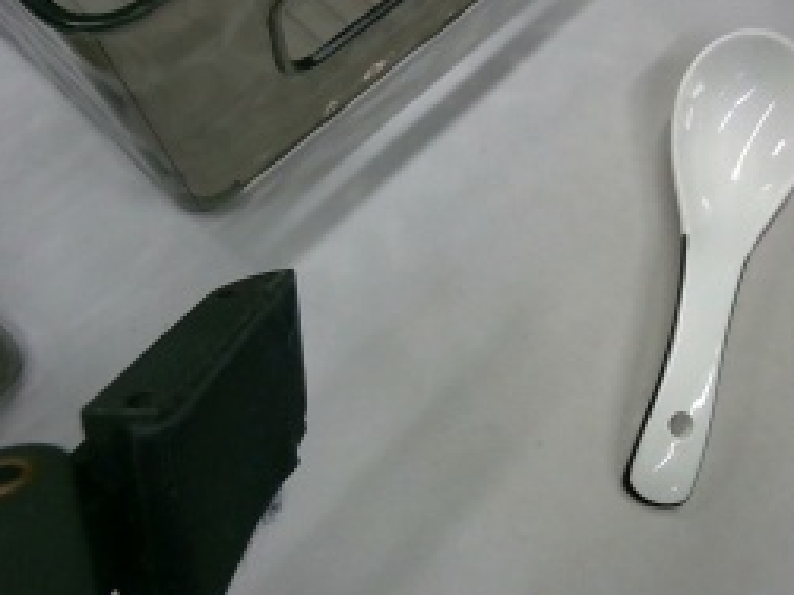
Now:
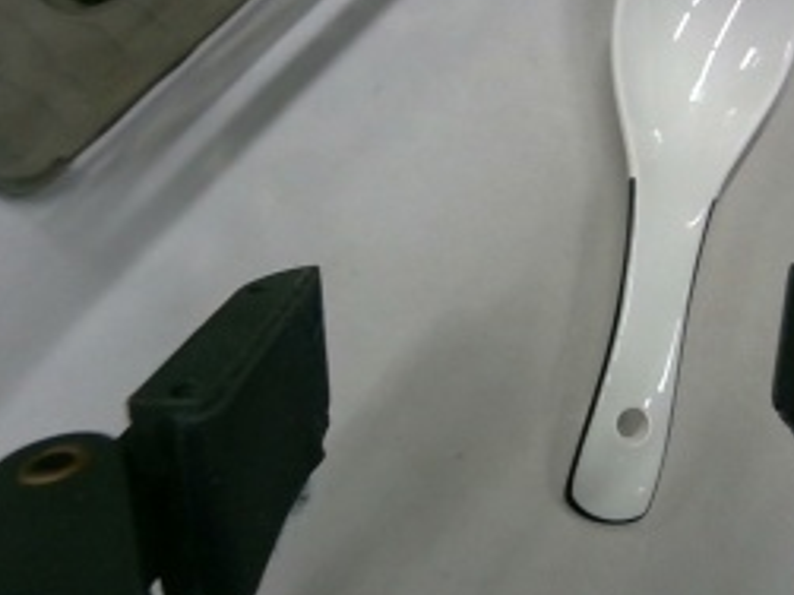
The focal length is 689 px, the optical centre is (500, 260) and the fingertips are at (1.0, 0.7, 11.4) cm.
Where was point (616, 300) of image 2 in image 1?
[669, 329]
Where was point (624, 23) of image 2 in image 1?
[681, 114]
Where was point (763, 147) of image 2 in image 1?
[784, 220]
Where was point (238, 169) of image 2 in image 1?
[372, 202]
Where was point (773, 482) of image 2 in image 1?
[791, 484]
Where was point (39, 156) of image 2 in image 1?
[223, 180]
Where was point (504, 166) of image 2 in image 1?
[582, 217]
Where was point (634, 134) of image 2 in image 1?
[686, 200]
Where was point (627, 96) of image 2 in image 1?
[681, 170]
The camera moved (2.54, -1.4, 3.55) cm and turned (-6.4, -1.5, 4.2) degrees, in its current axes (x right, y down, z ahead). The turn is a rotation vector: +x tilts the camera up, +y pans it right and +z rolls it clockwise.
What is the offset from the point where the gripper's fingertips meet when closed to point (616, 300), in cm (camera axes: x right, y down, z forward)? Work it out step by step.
Same point in image 1: (669, 329)
Lens distortion: small
With the camera's turn undone = (669, 329) rotated by (6.4, 1.5, -4.2) degrees = (689, 239)
Shift in x = 689 - 616 = 73 px
Pixels from centre = 689 - 500 = 189 px
Depth = (focal length × move right - pixels from centre × move ahead) / shift = (689 × 2.54 - 189 × 3.55) / 73 = (1750.06 - 670.95) / 73 = 1079.11 / 73 = 14.8 cm
Right of the camera = (x - centre x) × depth / focal length = (616 - 500) × 14.8 / 689 = 2.5 cm
Down from the camera = (y - centre y) × depth / focal length = (300 - 260) × 14.8 / 689 = 0.9 cm
From the fingertips = (right, down, depth) - fingertips = (2.5, 0.9, 14.8) - (1.0, 0.7, 11.4) = (1.5, 0.2, 3.4) cm
Is that point where the fingertips would close? no
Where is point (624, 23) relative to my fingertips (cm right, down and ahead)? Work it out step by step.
Same point in image 1: (681, 114)
Lens distortion: small
With the camera's turn undone = (681, 114) rotated by (6.4, 1.5, -4.2) degrees = (692, 16)
Shift in x = 692 - 624 = 68 px
Pixels from centre = 692 - 500 = 192 px
Depth = (focal length × move right - pixels from centre × move ahead) / shift = (689 × 2.54 - 192 × 3.55) / 68 = (1750.06 - 681.6) / 68 = 1068.46 / 68 = 15.7 cm
Right of the camera = (x - centre x) × depth / focal length = (624 - 500) × 15.7 / 689 = 2.8 cm
Down from the camera = (y - centre y) × depth / focal length = (23 - 260) × 15.7 / 689 = -5.4 cm
From the fingertips = (right, down, depth) - fingertips = (2.8, -5.4, 15.7) - (1.0, 0.7, 11.4) = (1.8, -6.1, 4.3) cm
Is that point where the fingertips would close? no
